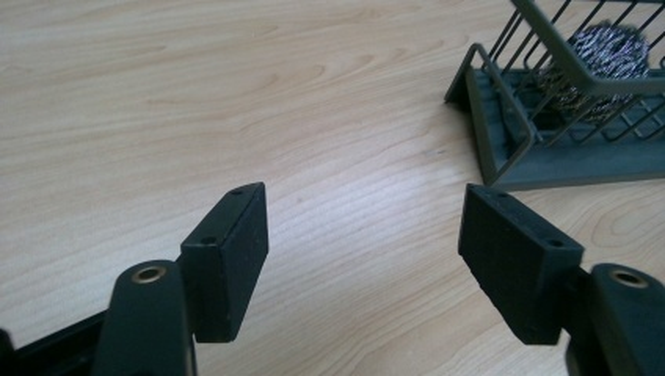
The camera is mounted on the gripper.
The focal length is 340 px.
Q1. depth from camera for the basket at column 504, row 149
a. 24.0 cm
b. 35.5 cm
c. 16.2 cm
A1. a. 24.0 cm

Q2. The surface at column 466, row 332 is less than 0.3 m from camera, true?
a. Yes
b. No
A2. a. Yes

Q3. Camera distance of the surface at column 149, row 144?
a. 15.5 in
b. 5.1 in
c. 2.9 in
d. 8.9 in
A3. d. 8.9 in

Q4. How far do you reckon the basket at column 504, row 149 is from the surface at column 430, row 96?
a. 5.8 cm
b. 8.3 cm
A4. b. 8.3 cm

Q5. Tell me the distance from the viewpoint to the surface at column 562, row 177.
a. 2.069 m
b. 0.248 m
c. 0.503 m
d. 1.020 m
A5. b. 0.248 m

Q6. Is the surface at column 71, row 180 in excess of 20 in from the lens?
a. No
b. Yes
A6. a. No

